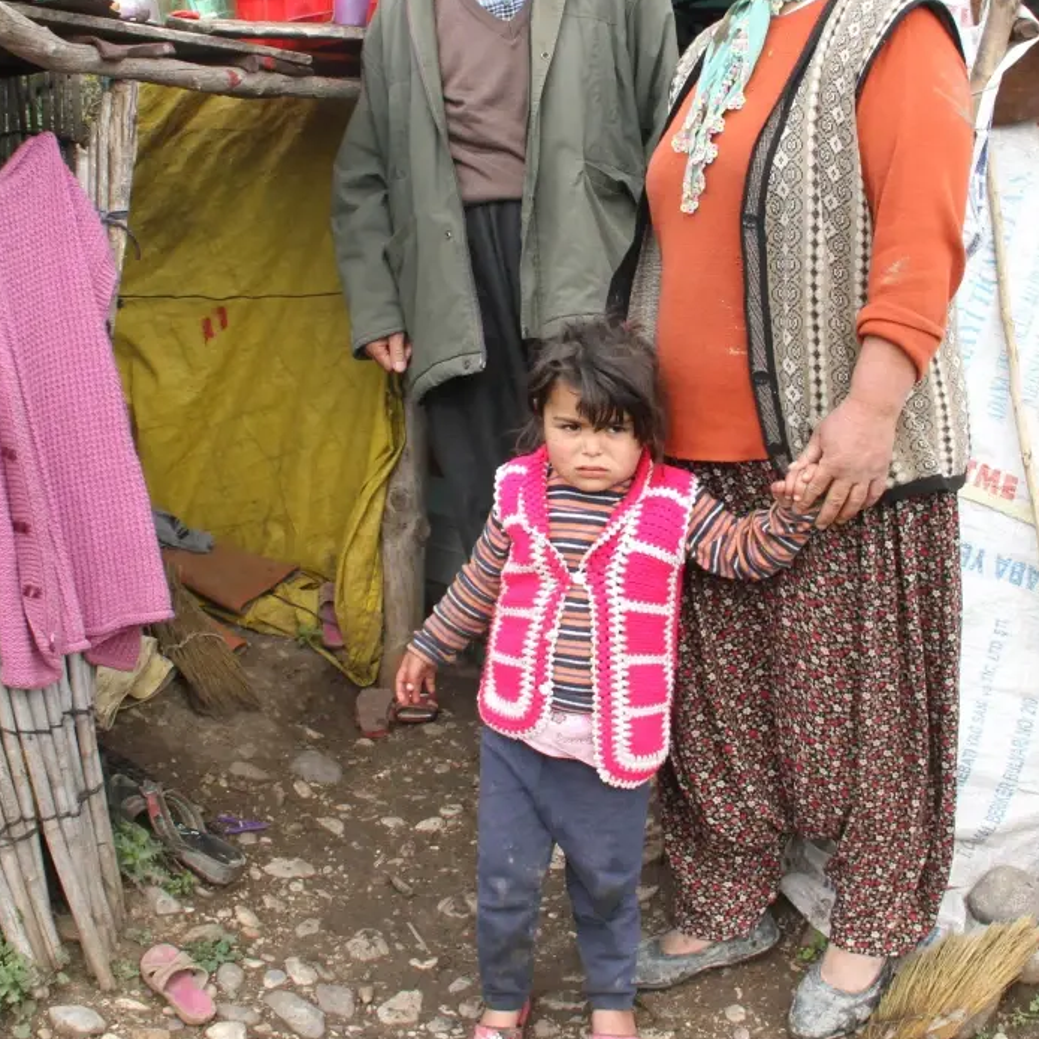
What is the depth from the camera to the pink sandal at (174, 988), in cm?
295.1
